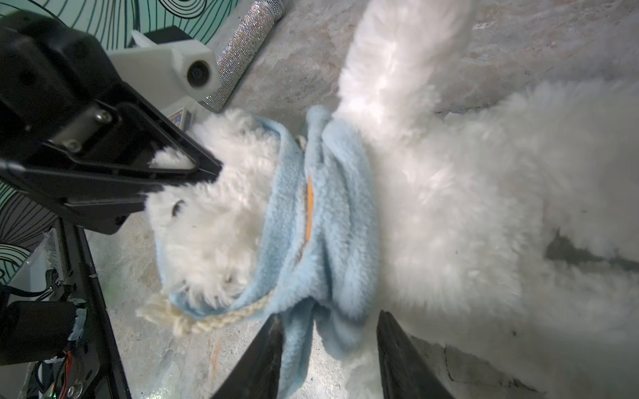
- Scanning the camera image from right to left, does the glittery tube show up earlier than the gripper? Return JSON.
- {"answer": "no"}
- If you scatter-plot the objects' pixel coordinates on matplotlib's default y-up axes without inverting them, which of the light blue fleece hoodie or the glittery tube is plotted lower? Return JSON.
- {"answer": "the glittery tube"}
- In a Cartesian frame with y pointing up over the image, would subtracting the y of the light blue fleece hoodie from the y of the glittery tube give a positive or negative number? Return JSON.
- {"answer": "positive"}
